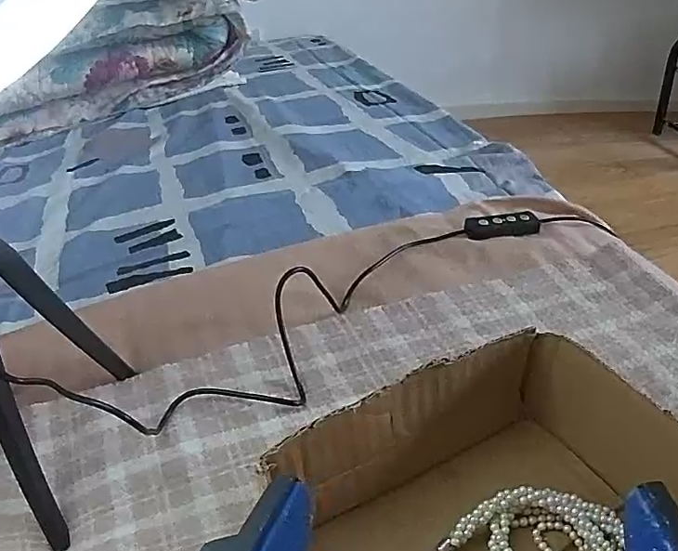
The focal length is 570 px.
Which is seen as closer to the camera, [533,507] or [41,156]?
[533,507]

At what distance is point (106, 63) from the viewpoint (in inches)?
34.61

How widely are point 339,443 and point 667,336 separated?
257mm

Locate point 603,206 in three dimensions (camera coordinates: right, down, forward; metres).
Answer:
(0.612, -0.174, 1.239)

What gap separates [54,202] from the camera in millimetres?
651

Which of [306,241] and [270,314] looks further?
[306,241]

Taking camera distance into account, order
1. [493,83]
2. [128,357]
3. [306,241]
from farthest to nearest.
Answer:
1. [493,83]
2. [306,241]
3. [128,357]

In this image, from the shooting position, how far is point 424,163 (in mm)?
670

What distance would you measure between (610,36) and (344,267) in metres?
1.721

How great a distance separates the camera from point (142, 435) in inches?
12.71

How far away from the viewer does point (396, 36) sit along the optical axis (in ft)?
4.998

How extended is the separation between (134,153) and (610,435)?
71.2 centimetres

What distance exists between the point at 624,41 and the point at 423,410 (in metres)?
1.925

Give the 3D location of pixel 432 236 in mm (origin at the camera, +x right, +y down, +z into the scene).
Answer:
(79, -34, 486)

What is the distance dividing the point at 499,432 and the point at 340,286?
0.177m

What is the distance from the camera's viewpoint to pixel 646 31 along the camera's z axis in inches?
66.58

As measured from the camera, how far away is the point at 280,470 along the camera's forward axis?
235 mm

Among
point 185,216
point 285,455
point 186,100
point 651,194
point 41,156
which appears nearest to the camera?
point 285,455

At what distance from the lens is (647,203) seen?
4.131ft

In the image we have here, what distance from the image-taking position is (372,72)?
3.413ft

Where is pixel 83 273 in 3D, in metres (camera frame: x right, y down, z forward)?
(-0.248, -0.008, 0.514)

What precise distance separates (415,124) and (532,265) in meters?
0.409

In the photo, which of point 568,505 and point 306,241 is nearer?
point 568,505
